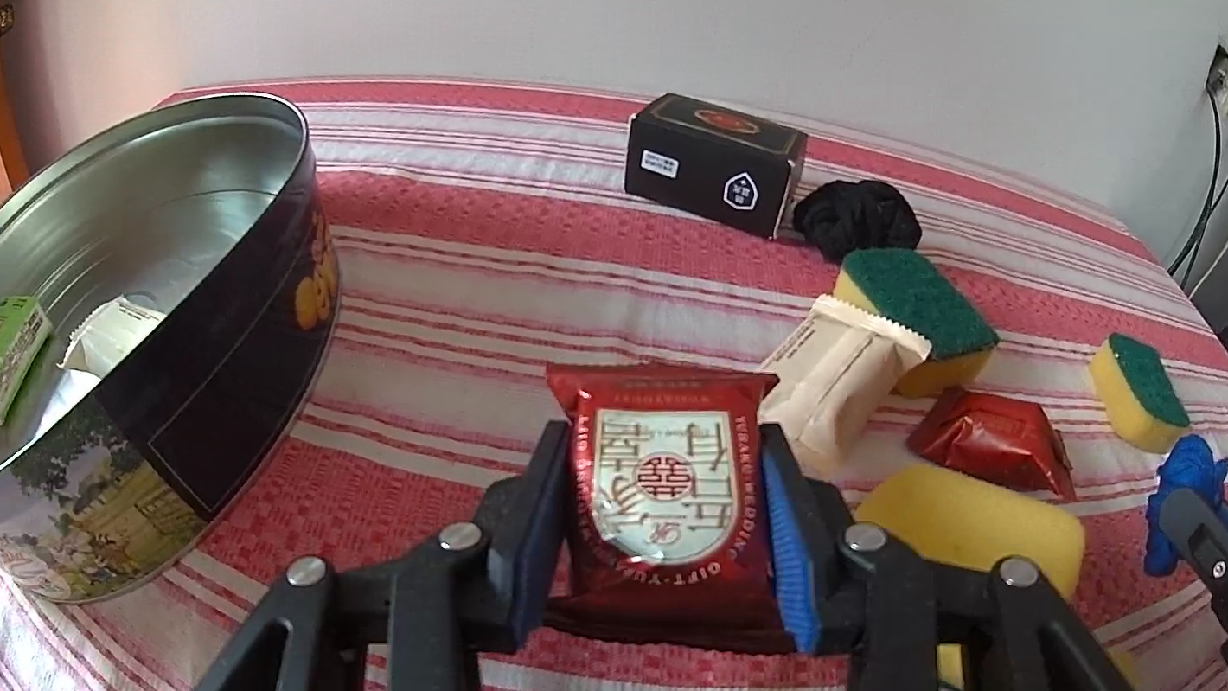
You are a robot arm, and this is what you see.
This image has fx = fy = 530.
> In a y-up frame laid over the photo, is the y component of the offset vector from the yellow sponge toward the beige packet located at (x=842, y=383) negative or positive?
Positive.
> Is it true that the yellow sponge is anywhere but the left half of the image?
Yes.
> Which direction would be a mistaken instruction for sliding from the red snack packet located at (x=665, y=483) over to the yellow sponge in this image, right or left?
Left.
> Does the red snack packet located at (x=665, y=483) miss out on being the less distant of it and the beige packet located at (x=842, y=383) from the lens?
No.
